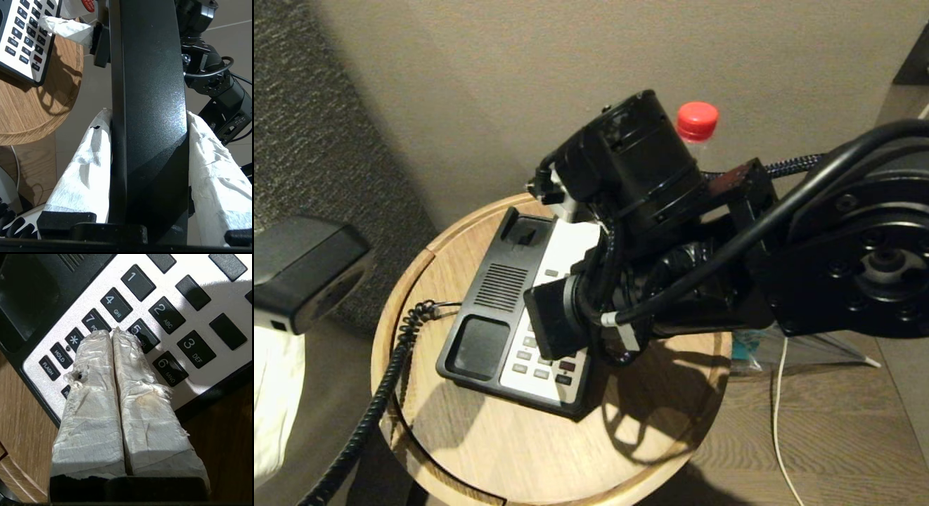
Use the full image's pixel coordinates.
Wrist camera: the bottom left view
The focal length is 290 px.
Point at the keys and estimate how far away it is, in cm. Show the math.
Position in the image: (156, 311)
Edges: (156, 303), (178, 328)
Span in pixels = sqrt((178 - 156)**2 + (328 - 303)**2) = 33 px
Real span ~ 1.5 cm
Distance = focal length * real span / span in pixels = 290 * 1.5 / 33 = 13.2 cm
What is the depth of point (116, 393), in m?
0.087
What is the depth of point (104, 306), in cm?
14.1
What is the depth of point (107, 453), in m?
0.067
